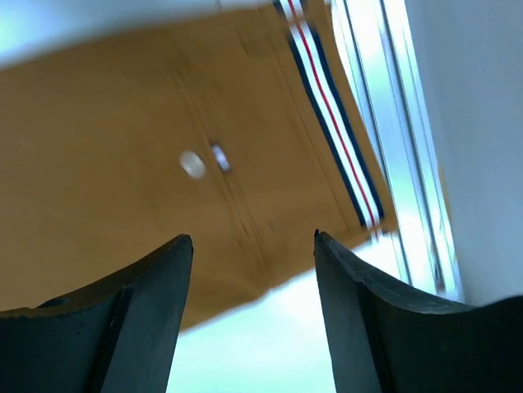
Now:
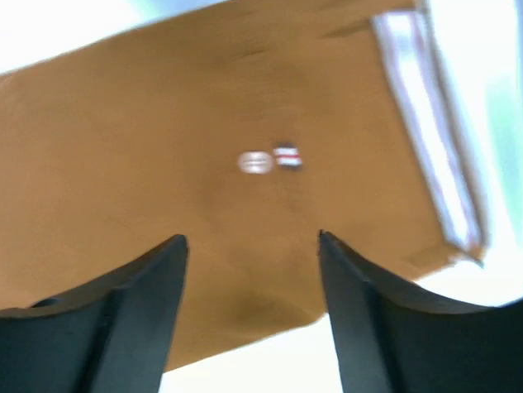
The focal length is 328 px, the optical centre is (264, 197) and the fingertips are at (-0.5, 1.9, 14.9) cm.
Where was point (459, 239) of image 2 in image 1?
[374, 219]
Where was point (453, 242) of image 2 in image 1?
[369, 222]
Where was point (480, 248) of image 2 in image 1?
[390, 224]
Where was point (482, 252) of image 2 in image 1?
[392, 227]
